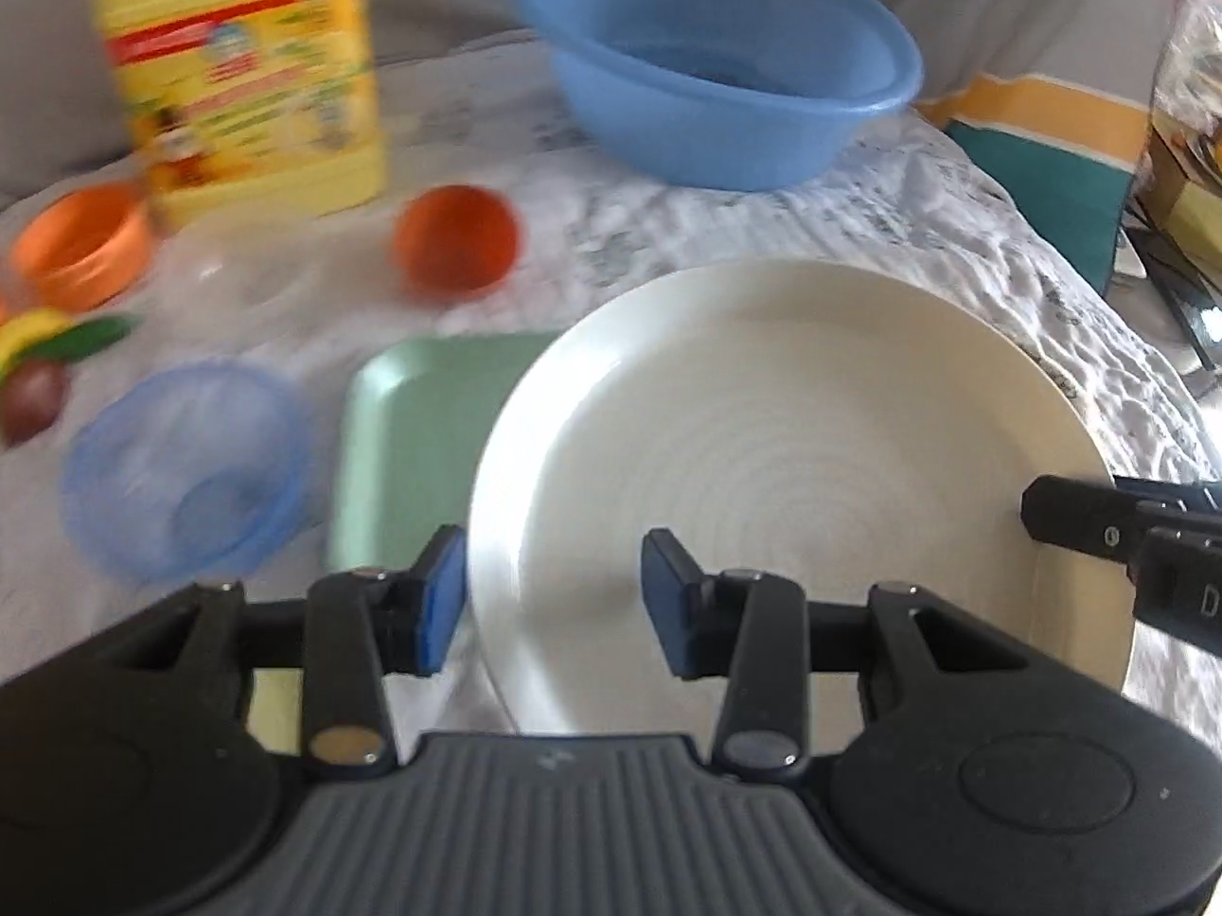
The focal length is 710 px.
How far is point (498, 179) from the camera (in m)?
0.428
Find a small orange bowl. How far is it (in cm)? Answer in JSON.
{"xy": [456, 239], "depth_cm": 36.9}
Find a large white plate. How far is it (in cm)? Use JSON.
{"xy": [792, 466], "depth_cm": 18.5}
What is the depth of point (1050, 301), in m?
0.372
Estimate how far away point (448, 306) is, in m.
0.362
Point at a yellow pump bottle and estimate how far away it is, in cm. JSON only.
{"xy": [234, 50], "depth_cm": 32.2}
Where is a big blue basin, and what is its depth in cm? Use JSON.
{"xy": [717, 50], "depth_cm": 53.5}
